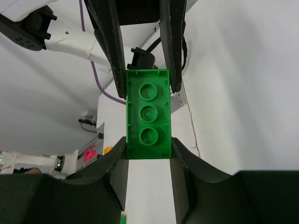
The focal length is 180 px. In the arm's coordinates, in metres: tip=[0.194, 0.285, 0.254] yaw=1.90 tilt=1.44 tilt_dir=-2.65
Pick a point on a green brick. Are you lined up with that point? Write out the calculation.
Green brick: at (148, 114)
Going straight down, the gripper lands at: (275, 177)
Offset right in the image ≈ 0.019 m, ignoring height (the point only appears left of the landing spot because of the viewpoint)
Offset up in the image ≈ 0.010 m
Image right, in the arm's axes = (cos(yaw), sin(yaw)) = (cos(1.90), sin(1.90)) = (-0.323, 0.946)
Image up, in the arm's axes = (-sin(yaw), cos(yaw)) = (-0.946, -0.323)
Move = offset right × image right + offset up × image up = 0.019 × (-0.323, 0.946) + 0.010 × (-0.946, -0.323) = (-0.016, 0.015) m
Target = tip + move = (0.194, 0.285) + (-0.016, 0.015) = (0.178, 0.300) m
Length of the move = √((-0.016)² + 0.015²) = 0.022 m
Lined up (within 0.02 m)? 0.022 ≥ 0.02, so no
